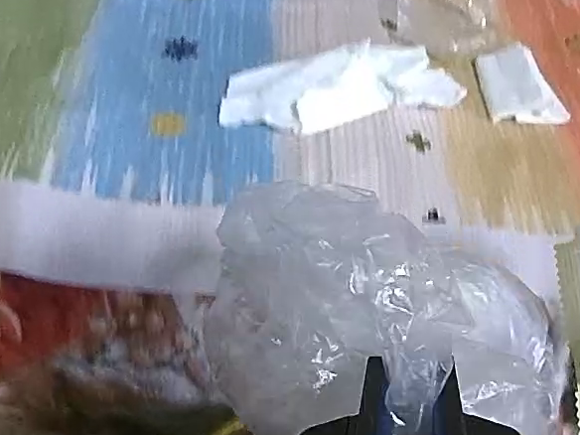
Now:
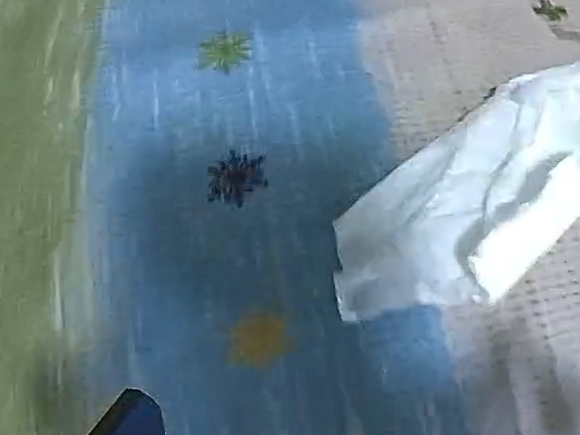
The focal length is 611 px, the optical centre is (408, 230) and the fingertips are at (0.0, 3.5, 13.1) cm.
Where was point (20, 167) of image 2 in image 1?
[48, 10]
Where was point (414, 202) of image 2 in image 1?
[276, 78]
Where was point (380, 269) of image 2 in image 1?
[247, 101]
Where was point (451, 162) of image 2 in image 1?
[302, 68]
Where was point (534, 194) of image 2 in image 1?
[343, 87]
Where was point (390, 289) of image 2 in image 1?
[250, 112]
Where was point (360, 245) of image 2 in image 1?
[240, 89]
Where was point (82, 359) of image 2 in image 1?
[60, 109]
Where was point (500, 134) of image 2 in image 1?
[334, 63]
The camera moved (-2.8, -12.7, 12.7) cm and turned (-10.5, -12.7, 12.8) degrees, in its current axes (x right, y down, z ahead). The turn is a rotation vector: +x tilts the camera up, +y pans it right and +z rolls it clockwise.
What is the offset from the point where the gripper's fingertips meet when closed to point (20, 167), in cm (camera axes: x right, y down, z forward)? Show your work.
Same point in image 1: (48, 10)
Lens distortion: too large to triangulate
Depth: about 20.7 cm
Right of the camera: about -15.5 cm
Down from the camera: about -2.5 cm
From the fingertips = (right, down, depth) - fingertips = (-15.5, -2.5, 20.7) - (0.0, 3.5, 13.1) = (-15.5, -6.0, 7.6) cm
Between the fingers? no
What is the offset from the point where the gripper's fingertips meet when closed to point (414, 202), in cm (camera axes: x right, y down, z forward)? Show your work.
Same point in image 1: (276, 78)
Lens distortion: small
Without the rotation = (276, 78) rotated by (10.5, 12.7, -12.8) degrees = (365, -21)
Shift in y = -21 - 202 = -223 px
Pixels from centre = -21 - 230 = -251 px
Depth = (focal length * move down - pixels from centre * move ahead) / shift = (611 * (-12.7) - (-251) * 12.7) / (-223) = (-7759.7 - (-3187.7)) / (-223) = -4572 / (-223) = 20.5 cm
Right of the camera = (x - centre x) * depth / focal length = (414 - 408) * 20.5 / 611 = 0.2 cm
Down from the camera = (y - centre y) * depth / focal length = (202 - 230) * 20.5 / 611 = -0.9 cm
From the fingertips = (right, down, depth) - fingertips = (0.2, -0.9, 20.5) - (0.0, 3.5, 13.1) = (0.2, -4.4, 7.4) cm
Between the fingers? no
